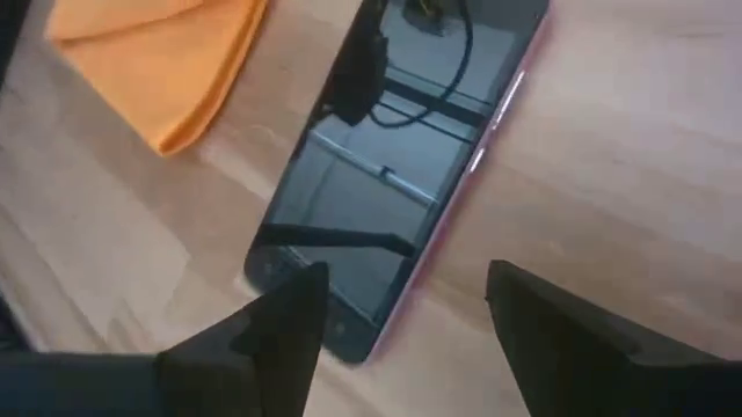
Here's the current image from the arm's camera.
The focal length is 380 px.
How should the jaws travel relative to themselves to get to the cloth @ 155,51? Roughly is fine. -> Left 13 centimetres, up 7 centimetres, forward 12 centimetres.
Tool tip moves 2.3 centimetres along its heading. Still short of the phone afterwards? Yes or no? -> Yes.
left shift needed to align gripper with the phone? Yes or no? -> Yes.
The phone: does the gripper go up or down in its camera picture to point straight at it? -> Up.
